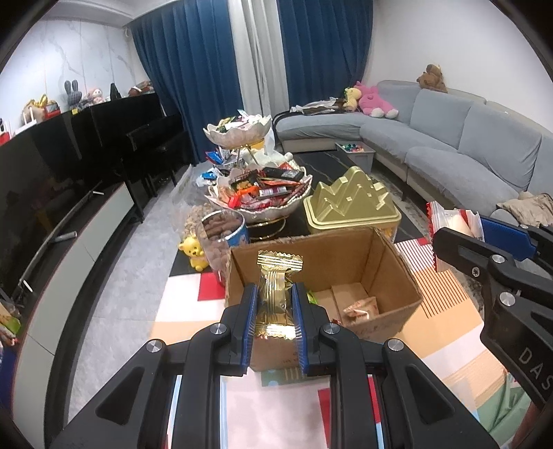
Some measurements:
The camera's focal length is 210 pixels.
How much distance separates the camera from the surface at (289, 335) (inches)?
4.2
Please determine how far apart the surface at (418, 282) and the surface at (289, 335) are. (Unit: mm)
410
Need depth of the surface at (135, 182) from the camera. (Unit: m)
1.544
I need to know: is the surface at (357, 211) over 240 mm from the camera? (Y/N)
Y
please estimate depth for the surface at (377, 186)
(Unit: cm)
40.6
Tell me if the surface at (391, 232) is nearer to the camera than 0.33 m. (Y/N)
N
